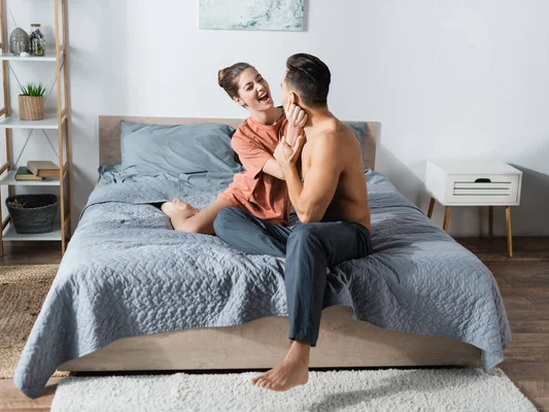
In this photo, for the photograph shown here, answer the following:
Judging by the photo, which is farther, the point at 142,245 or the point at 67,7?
the point at 67,7

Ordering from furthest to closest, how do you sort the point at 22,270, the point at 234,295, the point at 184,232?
1. the point at 22,270
2. the point at 184,232
3. the point at 234,295

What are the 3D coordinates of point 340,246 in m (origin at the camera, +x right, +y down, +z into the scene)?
(0.22, 0.14, 2.64)

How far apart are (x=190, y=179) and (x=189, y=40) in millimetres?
823

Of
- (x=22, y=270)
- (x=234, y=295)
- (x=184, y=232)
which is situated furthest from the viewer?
(x=22, y=270)

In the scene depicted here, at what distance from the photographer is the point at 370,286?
2.65 metres

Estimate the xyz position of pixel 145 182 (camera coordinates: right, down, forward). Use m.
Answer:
(-0.63, -0.11, 3.84)

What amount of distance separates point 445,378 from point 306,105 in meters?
1.07

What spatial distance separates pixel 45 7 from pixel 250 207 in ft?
5.85

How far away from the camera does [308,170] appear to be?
8.85ft

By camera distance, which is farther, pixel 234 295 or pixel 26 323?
pixel 26 323

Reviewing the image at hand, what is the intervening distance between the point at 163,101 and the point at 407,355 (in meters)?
2.20

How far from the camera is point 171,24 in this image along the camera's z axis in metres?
4.24

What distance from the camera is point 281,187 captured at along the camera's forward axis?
3199 millimetres

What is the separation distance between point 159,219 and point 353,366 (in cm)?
102

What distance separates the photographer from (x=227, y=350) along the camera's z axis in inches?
106

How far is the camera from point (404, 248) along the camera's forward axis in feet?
9.47

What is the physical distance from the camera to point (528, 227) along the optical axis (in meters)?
4.73

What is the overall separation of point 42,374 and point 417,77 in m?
2.75

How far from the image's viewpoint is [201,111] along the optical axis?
4.37 meters

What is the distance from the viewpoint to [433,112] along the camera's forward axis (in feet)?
14.7

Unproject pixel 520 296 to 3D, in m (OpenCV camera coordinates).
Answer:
(1.15, 0.42, 3.67)

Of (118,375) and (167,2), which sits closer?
(118,375)
